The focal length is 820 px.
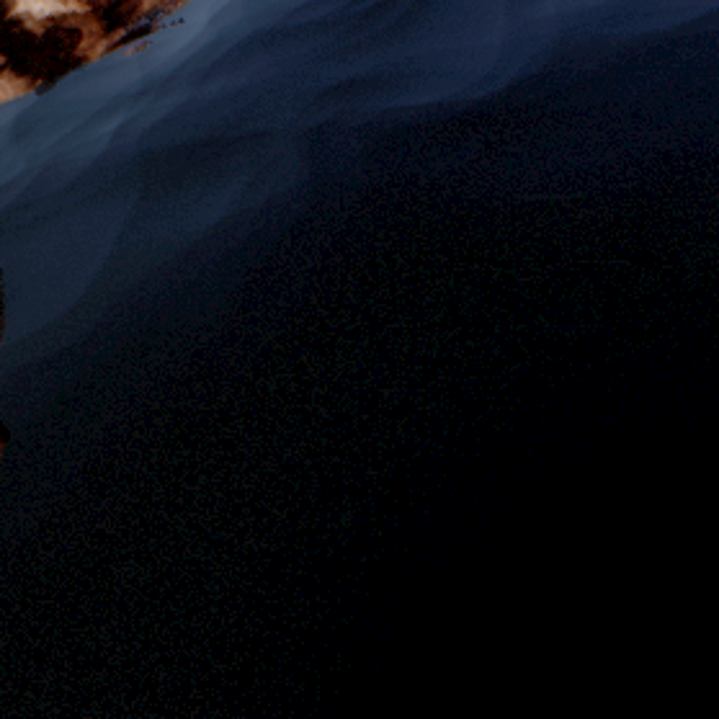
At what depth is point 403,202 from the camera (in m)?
16.0

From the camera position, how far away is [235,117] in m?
20.8

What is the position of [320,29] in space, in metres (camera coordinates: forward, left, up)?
(23.32, 1.00, 8.99)

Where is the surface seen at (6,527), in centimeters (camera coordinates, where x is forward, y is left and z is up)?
(1281, 541, -261)

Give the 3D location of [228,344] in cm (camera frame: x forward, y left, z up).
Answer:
(1451, 225, 24)

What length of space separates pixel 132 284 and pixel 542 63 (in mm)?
10011

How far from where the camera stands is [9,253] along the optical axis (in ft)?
63.2

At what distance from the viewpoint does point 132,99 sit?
23.5 metres

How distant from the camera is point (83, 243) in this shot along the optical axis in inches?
732

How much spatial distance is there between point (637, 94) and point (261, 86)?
976cm

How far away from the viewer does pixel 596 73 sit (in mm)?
17374

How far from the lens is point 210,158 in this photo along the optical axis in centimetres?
1974

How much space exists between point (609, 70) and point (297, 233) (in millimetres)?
7363

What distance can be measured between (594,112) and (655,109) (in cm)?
118

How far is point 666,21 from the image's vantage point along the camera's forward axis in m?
18.1

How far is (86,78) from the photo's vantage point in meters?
25.7
